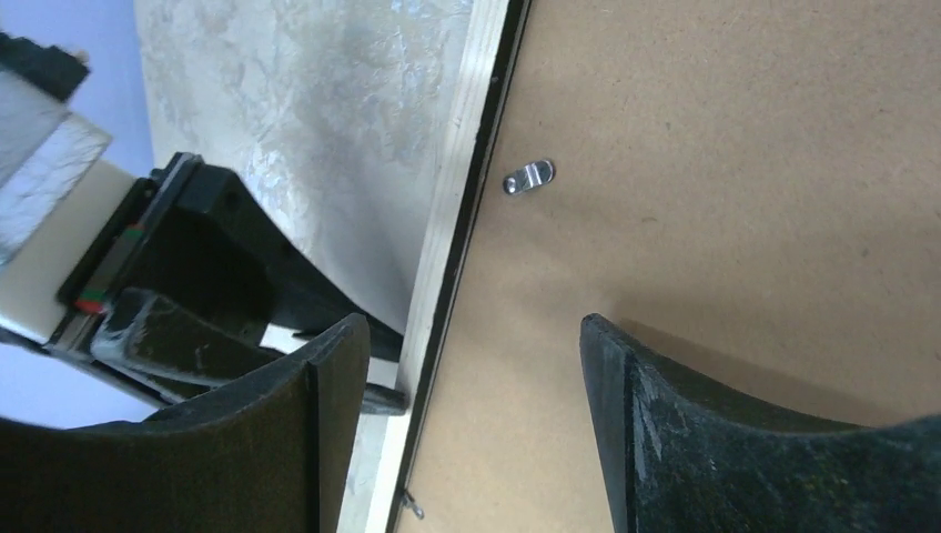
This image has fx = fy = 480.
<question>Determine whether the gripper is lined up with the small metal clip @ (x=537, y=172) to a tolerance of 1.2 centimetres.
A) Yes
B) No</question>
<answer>B) No</answer>
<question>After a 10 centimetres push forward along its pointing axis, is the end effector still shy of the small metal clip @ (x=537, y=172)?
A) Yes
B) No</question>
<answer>B) No</answer>
